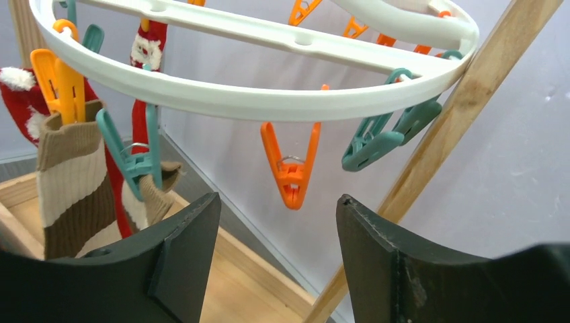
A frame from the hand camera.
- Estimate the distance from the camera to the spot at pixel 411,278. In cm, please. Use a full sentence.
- The distance between the lens and the spot at pixel 411,278 is 6.5cm.
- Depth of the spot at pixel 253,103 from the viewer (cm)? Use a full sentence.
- In this image, the depth of the spot at pixel 253,103 is roughly 13.1cm.
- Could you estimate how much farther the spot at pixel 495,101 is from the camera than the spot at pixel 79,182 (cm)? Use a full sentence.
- The distance from the camera to the spot at pixel 495,101 minus the distance to the spot at pixel 79,182 comes out to 11.8cm.
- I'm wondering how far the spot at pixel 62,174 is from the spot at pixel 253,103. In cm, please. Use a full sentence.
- Taking depth into account, the spot at pixel 253,103 and the spot at pixel 62,174 are 14.7cm apart.
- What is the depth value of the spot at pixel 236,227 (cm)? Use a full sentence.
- From the viewpoint of this photo, the spot at pixel 236,227 is 64.4cm away.
